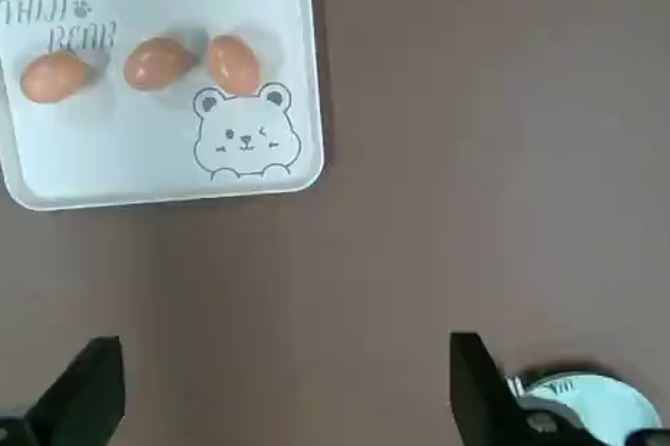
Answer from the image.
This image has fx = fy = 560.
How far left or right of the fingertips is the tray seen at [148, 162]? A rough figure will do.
left: 0.16 metres
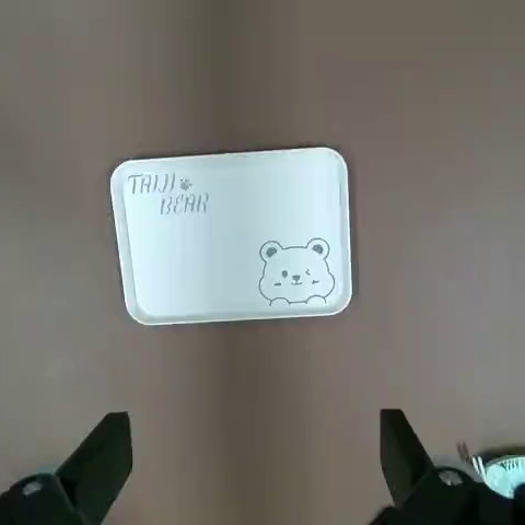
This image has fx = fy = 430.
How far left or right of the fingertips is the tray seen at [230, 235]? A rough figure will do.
left: 0.06 metres
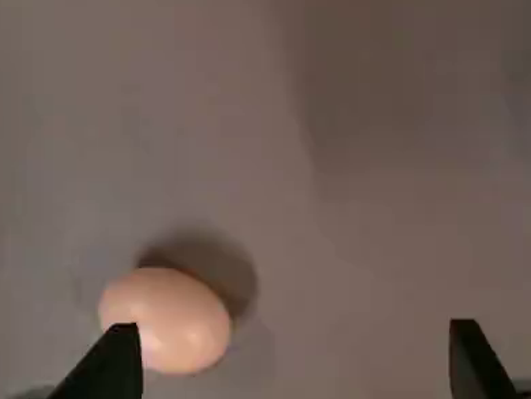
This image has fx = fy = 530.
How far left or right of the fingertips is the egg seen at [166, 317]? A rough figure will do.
left: 0.06 metres
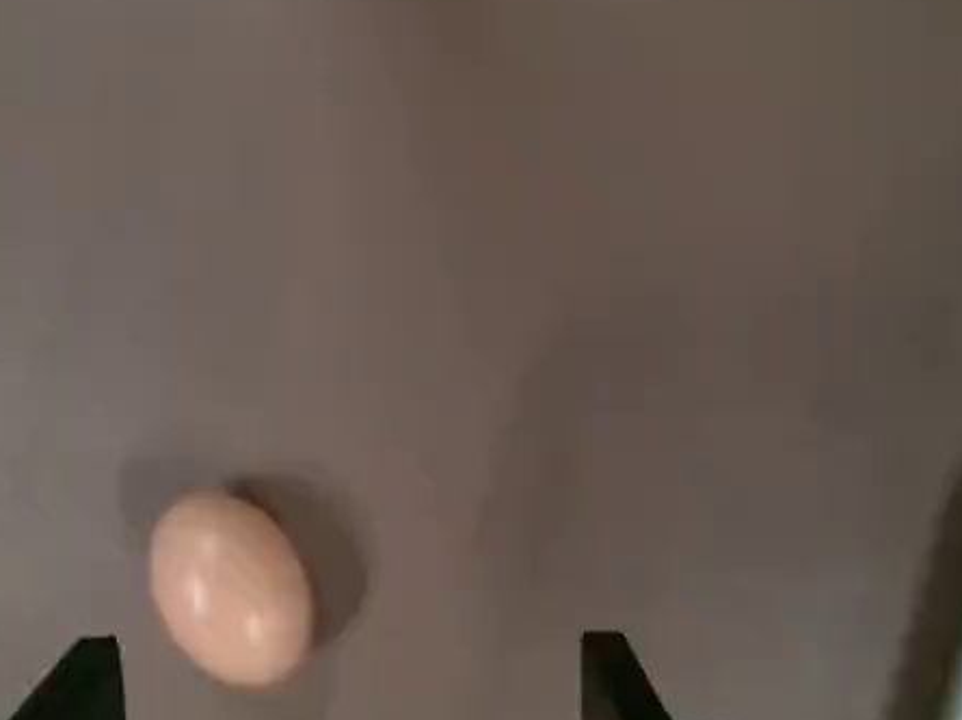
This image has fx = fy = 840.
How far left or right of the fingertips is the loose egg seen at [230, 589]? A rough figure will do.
left: 0.04 metres
